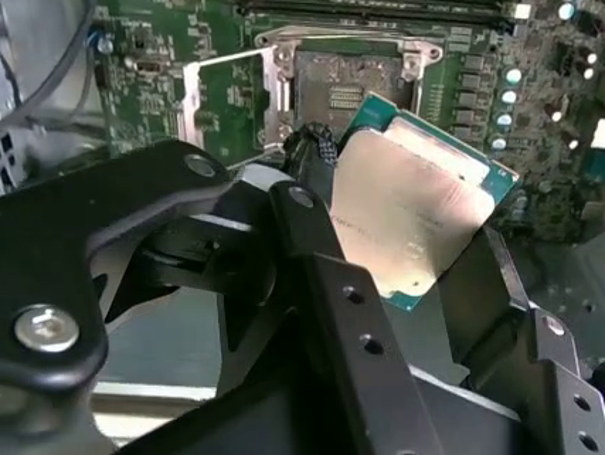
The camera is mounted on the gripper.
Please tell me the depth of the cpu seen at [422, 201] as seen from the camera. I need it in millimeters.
I'd say 148 millimeters.

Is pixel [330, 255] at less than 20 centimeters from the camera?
yep

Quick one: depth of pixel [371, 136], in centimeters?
The depth is 14.0 centimeters.

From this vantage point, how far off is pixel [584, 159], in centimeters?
Somewhere near 33.0 centimeters.

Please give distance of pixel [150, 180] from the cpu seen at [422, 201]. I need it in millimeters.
Looks like 75 millimeters.

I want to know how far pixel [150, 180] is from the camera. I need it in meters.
0.100 meters or so.

